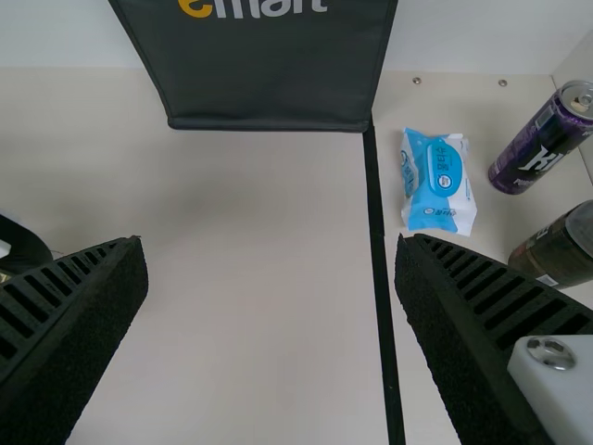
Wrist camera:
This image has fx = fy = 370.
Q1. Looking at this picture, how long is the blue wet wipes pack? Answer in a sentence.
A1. The estimate for the length of the blue wet wipes pack is 4.8in.

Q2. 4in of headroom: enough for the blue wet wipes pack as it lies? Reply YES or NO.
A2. YES

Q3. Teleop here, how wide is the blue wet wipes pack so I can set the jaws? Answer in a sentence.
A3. The blue wet wipes pack measures 3.2in across.

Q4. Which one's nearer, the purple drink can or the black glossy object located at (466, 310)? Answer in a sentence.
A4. Between the purple drink can and the black glossy object located at (466, 310), the one that comes first in depth is the black glossy object.

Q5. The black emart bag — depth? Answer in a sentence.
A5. In camera coordinates, the black emart bag has a depth of 17.3in.

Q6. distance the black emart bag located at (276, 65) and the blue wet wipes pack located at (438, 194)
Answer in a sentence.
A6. The vector from the black emart bag located at (276, 65) to the blue wet wipes pack located at (438, 194) has a length of 9.9in.

